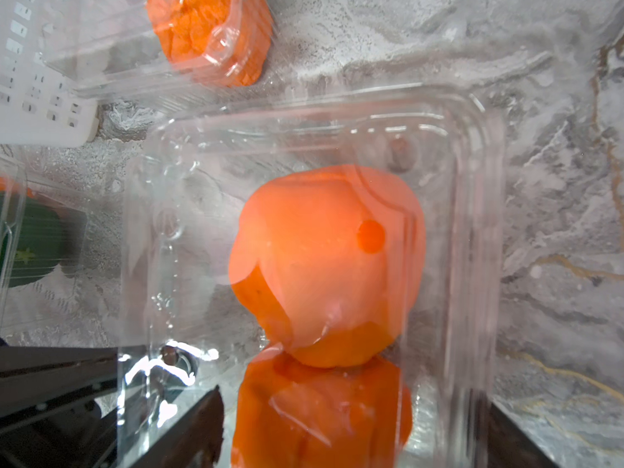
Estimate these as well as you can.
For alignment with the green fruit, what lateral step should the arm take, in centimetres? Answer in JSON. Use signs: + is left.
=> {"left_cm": 24.7}
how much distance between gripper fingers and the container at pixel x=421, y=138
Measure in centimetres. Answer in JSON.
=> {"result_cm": 12.1}
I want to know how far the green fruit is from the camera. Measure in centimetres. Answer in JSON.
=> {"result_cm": 23.0}
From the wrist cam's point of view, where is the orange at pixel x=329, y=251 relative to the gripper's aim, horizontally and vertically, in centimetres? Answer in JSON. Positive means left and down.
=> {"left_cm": 0.4, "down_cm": -4.2}
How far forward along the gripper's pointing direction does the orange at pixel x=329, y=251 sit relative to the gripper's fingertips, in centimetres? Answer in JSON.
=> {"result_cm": 2.4}
